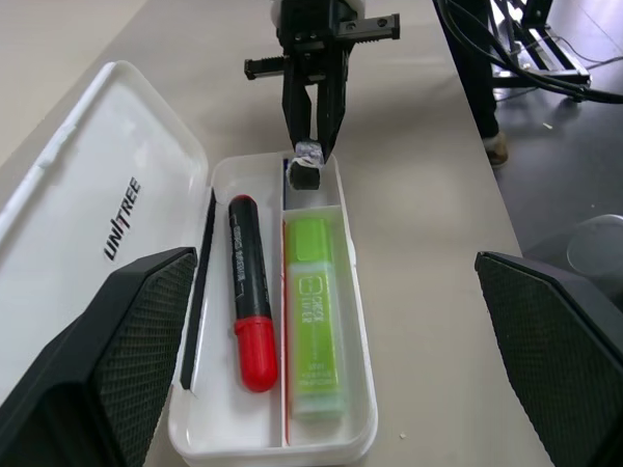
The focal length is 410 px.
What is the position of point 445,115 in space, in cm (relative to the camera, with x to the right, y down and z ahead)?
(10.8, -9.5, 33.1)

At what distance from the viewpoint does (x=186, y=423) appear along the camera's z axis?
17.4cm

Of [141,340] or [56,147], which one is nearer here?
[141,340]

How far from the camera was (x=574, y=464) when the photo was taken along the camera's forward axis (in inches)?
2.60

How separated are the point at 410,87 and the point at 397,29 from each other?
12.5 centimetres

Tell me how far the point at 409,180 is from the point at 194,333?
0.169 metres

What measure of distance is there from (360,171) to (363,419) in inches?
6.70

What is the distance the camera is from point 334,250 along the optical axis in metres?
0.238

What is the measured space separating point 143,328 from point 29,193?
0.364ft

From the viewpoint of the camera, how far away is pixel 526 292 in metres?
0.080

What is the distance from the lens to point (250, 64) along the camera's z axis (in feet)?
0.931

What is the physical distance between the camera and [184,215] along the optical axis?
258mm

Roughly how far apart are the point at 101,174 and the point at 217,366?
10.6cm

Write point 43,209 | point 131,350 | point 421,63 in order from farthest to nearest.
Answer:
point 421,63, point 43,209, point 131,350

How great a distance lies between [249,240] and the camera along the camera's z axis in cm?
23.8

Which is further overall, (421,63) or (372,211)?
(421,63)

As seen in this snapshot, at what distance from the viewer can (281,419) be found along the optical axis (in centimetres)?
17.6

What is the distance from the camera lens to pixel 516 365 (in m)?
0.083

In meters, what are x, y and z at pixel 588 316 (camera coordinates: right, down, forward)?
(0.045, 0.013, 0.066)

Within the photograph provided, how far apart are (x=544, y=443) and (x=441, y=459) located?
9.7 cm

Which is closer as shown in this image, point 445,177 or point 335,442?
point 335,442

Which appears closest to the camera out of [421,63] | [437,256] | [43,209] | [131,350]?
[131,350]

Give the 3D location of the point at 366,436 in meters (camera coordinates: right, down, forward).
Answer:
(0.022, 0.080, 0.160)
